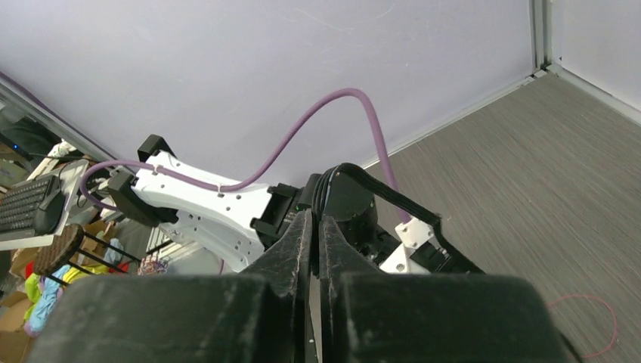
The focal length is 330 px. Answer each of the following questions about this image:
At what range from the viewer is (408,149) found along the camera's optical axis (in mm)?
824

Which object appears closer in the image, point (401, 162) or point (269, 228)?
point (269, 228)

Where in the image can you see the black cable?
(359,175)

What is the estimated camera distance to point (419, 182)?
74.3 centimetres

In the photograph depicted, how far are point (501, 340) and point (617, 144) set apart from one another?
760 millimetres

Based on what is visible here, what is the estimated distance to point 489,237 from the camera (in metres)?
0.594

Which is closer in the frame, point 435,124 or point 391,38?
point 391,38

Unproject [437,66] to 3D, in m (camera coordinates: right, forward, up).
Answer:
(0.275, 0.779, 0.277)

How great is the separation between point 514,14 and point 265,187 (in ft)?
2.327

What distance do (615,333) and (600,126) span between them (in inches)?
15.21

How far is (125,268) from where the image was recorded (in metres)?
2.191

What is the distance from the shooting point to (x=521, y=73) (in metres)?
0.830

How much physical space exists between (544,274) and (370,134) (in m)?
0.508

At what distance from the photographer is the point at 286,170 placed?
3.039 ft

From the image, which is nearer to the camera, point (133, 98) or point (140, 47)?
point (140, 47)

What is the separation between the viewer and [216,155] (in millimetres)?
846

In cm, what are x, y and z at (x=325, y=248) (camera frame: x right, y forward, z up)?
(0.1, 10.0, -2.0)

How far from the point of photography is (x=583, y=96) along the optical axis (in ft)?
2.225
